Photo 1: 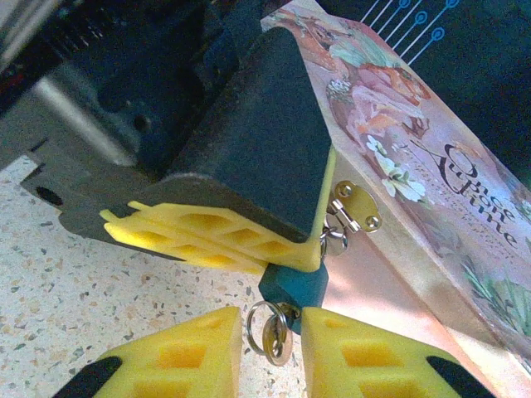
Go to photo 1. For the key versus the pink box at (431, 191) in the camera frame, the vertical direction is down.
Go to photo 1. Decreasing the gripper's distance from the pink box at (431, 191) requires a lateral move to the right.
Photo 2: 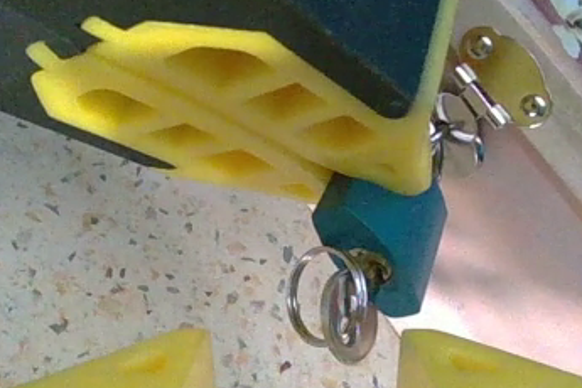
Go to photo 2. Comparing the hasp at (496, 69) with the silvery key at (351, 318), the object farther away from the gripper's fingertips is the hasp.
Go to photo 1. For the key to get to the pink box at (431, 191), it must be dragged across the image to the right.
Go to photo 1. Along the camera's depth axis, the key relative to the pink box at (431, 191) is closer.
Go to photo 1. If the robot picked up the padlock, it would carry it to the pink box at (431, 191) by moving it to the right in the frame.
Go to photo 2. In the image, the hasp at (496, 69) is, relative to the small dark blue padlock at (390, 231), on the right.
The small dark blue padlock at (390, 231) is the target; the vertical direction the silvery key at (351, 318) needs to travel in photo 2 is up.
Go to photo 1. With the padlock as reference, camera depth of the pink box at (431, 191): farther.
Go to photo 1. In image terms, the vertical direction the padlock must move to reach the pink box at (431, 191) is up.
